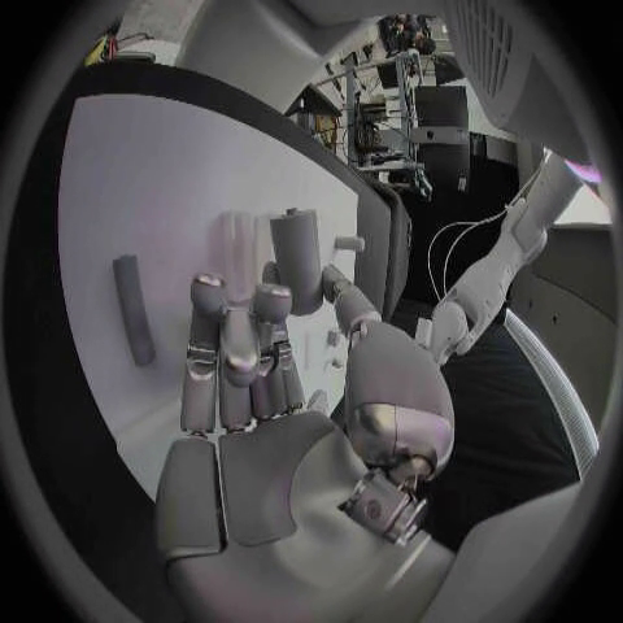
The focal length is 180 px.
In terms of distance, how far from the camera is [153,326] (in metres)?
0.087

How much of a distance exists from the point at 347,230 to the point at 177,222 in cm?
26.0

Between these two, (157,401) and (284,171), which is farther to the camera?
(284,171)

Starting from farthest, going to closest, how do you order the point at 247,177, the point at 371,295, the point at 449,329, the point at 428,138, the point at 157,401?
1. the point at 428,138
2. the point at 371,295
3. the point at 449,329
4. the point at 247,177
5. the point at 157,401

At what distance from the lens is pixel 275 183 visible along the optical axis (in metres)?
0.149

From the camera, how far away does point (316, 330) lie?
0.251 m

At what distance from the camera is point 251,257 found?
0.136 meters

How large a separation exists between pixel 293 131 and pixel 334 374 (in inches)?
13.03

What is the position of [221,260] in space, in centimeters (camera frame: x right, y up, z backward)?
(-6.5, 3.0, -12.2)

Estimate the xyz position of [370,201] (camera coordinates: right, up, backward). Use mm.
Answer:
(158, 214, -384)

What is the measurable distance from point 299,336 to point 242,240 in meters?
0.123

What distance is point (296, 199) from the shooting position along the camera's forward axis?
0.176m

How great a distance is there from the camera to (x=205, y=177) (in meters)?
0.098

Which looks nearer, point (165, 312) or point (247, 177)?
point (165, 312)

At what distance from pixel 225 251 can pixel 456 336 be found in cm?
39.4

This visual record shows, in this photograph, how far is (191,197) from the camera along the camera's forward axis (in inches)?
3.69

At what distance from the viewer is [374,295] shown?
52.9cm
